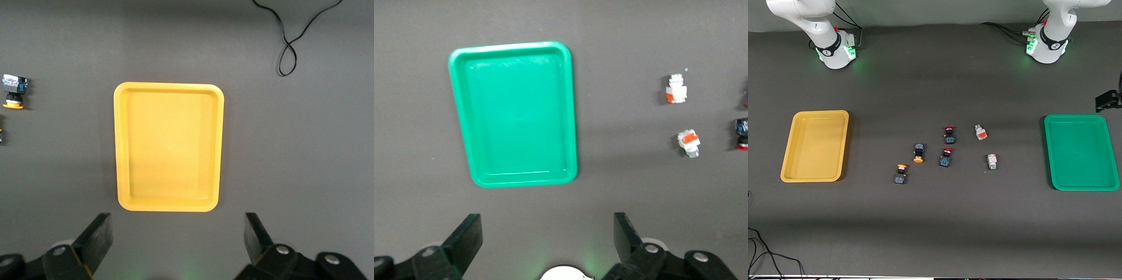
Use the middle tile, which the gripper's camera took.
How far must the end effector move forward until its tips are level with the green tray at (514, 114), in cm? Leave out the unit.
38.8
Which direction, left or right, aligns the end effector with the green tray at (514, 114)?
left
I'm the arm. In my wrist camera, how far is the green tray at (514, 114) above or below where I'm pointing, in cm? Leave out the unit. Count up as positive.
9.7
